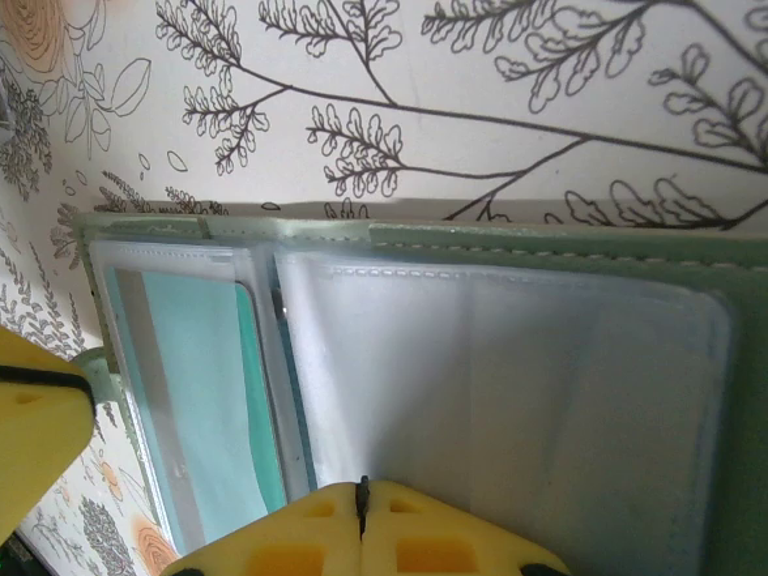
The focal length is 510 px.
Taken left-right from the claw, the teal credit card is located 37 mm to the left.
Projected onto the approach axis, the distance from the fingertips to the teal credit card comes to 29 mm.
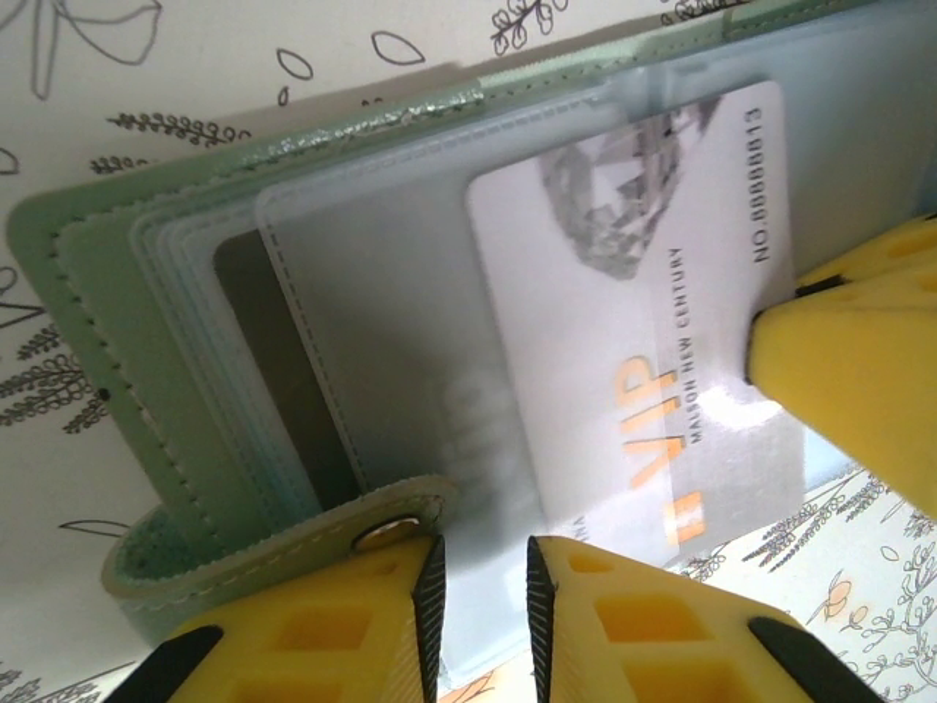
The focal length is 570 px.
Taken left-right from the claw, the card holder at pixel column 157, row 336 is located 39 mm to the left.
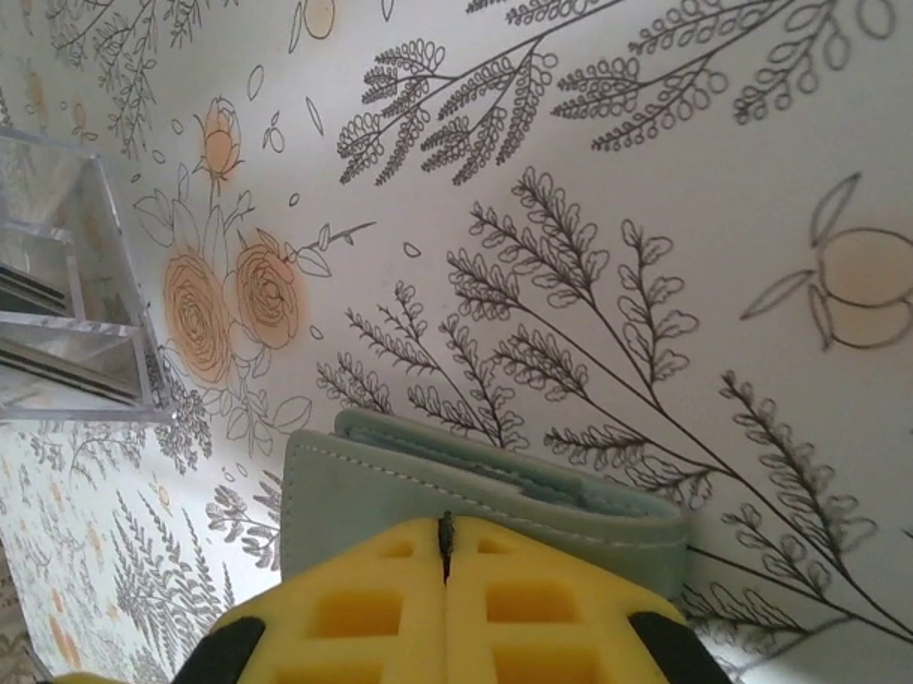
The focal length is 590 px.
Taken left-right from the claw, the wallet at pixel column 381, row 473 is located 11 mm to the left.
